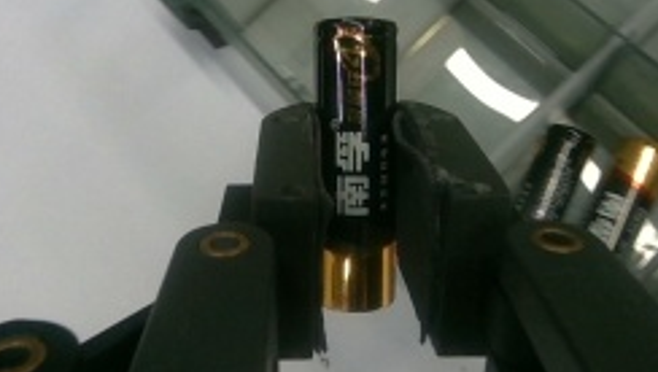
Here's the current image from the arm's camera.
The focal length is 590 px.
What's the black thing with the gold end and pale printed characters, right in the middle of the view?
It's a battery.

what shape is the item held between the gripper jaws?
A cylinder

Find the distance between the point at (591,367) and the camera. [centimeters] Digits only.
5.5

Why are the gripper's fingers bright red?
They aren't red, they're black or dark grey.

